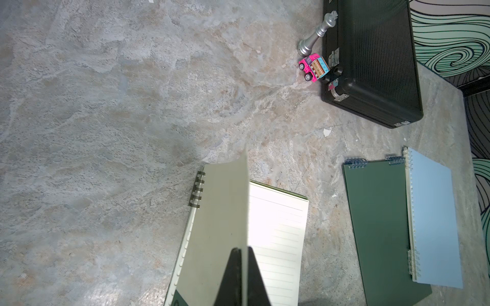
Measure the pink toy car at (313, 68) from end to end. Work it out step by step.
Physical size ≈ 4.5 cm
Edge pixels: (307, 56), (319, 78)
Size in pixels = √((319 - 307)² + (78 - 56)²) = 25 px
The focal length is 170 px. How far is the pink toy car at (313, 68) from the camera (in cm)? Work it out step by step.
Distance from the camera = focal length × physical size / size in pixels = 170 × 4.5 / 25 = 30.6 cm
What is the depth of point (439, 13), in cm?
42.6
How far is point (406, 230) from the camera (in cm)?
35.8
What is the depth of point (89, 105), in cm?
20.9
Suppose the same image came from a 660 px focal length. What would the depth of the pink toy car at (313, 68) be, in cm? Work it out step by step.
Distance from the camera = focal length × physical size / size in pixels = 660 × 4.5 / 25 = 118.8 cm
